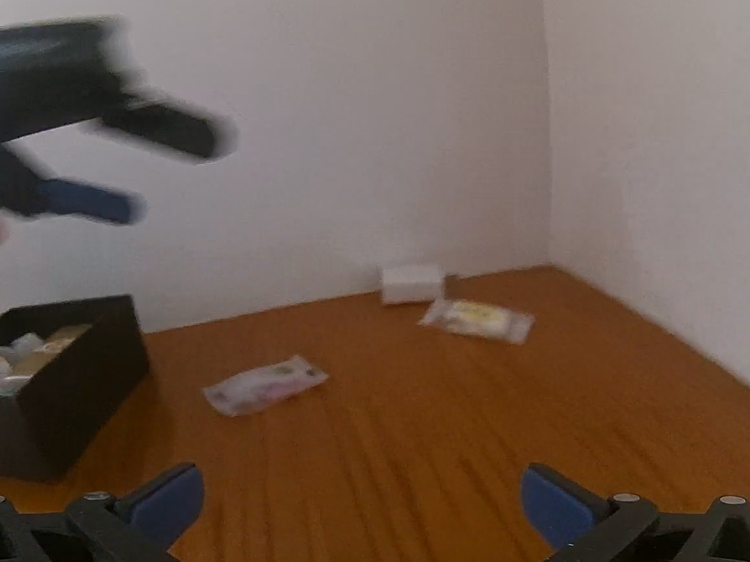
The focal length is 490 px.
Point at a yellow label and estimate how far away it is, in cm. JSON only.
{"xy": [478, 319], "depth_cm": 31.1}
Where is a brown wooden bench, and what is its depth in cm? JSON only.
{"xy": [418, 438], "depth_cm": 22.4}
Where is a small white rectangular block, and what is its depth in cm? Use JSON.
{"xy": [411, 285], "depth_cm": 35.6}
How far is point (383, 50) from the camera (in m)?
0.32
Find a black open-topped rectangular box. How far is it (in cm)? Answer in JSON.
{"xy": [28, 386], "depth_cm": 19.6}
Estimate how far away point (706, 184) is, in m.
0.23
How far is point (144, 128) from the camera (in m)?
0.16
